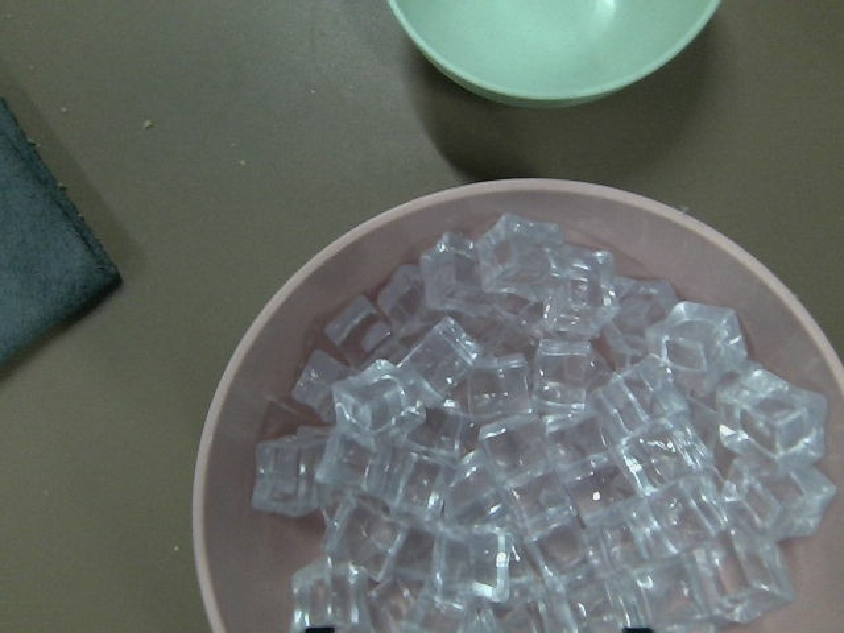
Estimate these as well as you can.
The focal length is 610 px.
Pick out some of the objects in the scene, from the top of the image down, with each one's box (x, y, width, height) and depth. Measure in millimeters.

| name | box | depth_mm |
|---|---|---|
| light green bowl | [389, 0, 331, 106] | 272 |
| dark green cloth | [0, 99, 120, 265] | 280 |
| pink bowl | [193, 179, 651, 454] | 200 |
| clear plastic ice cube | [476, 214, 87, 85] | 203 |
| clear plastic ice cube | [419, 232, 65, 82] | 211 |
| clear plastic ice cube | [543, 245, 75, 93] | 211 |
| clear plastic ice cube | [324, 295, 68, 72] | 224 |
| clear plastic ice cube | [646, 301, 100, 95] | 202 |
| clear plastic ice cube | [398, 316, 83, 88] | 219 |
| clear plastic ice cube | [533, 339, 76, 74] | 222 |
| clear plastic ice cube | [291, 349, 60, 74] | 226 |
| clear plastic ice cube | [467, 353, 64, 66] | 223 |
| clear plastic ice cube | [332, 360, 93, 82] | 212 |
| clear plastic ice cube | [716, 369, 111, 100] | 191 |
| clear plastic ice cube | [479, 414, 70, 70] | 223 |
| clear plastic ice cube | [252, 429, 75, 88] | 216 |
| clear plastic ice cube | [323, 496, 83, 86] | 220 |
| clear plastic ice cube | [433, 526, 79, 77] | 220 |
| clear plastic ice cube | [694, 529, 100, 95] | 199 |
| clear plastic ice cube | [291, 558, 81, 75] | 217 |

